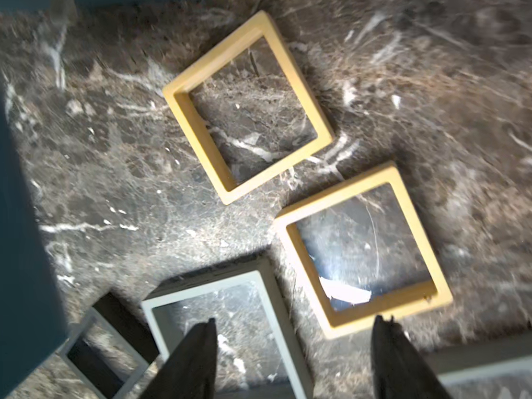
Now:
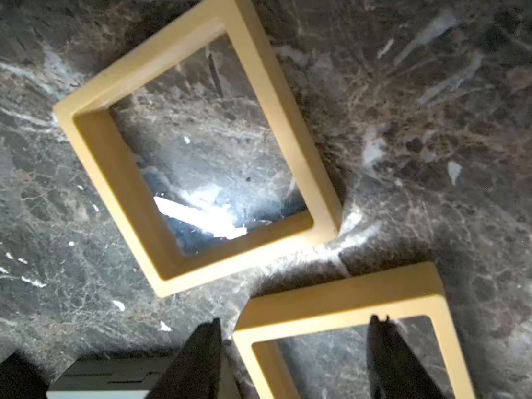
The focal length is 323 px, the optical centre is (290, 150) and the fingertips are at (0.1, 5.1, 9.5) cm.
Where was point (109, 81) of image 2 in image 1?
[190, 75]
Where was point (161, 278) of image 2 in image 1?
[226, 190]
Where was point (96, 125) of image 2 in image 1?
[183, 101]
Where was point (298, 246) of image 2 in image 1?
[310, 163]
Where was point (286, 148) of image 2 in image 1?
[301, 97]
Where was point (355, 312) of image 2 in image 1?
[347, 189]
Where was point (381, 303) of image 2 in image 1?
[361, 180]
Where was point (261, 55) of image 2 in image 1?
[283, 45]
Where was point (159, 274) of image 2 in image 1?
[225, 188]
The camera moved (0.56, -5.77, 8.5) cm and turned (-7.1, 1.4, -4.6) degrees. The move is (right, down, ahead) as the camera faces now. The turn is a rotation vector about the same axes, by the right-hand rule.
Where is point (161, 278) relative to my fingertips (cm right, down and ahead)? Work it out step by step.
Same point in image 1: (226, 190)
Lens distortion: small
Corrected for the turn = (226, 190) rotated by (7.1, -1.4, 4.6) degrees = (217, 144)
Parallax in y = 144 − 278 = -134 px
Pixels from centre = 144 − 150 = -6 px
Depth = (focal length × move down − pixels from centre × move ahead) ÷ parallax = (323 × (-5.77) − (-6) × 8.5) ÷ (-134) = (-1863.71 − (-51)) ÷ (-134) = -1812.71 ÷ (-134) = 13.5 cm
Right of the camera ≈ -5.4 cm
Down from the camera ≈ 5.0 cm
From the fingertips = (right, down, depth) − fingertips = (-5.4, 5.0, 13.5) − (0.1, 5.1, 9.5) = (-5.5, -0.1, 4.0) cm
Is that point where the fingertips would close? no
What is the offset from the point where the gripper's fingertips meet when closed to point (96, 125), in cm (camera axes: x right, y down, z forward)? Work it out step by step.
Same point in image 1: (183, 101)
Lens distortion: small
Corrected for the turn = (183, 101) rotated by (7.1, -1.4, 4.6) degrees = (177, 49)
Parallax in x = 177 − 96 = 81 px
Pixels from centre = 177 − 290 = -113 px
Depth = (focal length × move right − pixels from centre × move ahead) ÷ parallax = (323 × 0.56 − (-113) × 8.5) ÷ 81 = (180.88 − (-960.5)) ÷ 81 = 1141.38 ÷ 81 = 14.1 cm
Right of the camera = (x − centre x) × depth ÷ focal length = (96 − 290) × 14.1 ÷ 323 = -8.5 cm
Down from the camera = (y − centre y) × depth ÷ focal length = (125 − 150) × 14.1 ÷ 323 = -1.1 cm
From the fingertips = (right, down, depth) − fingertips = (-8.5, -1.1, 14.1) − (0.1, 5.1, 9.5) = (-8.6, -6.2, 4.6) cm
Is that point where the fingertips would close? no
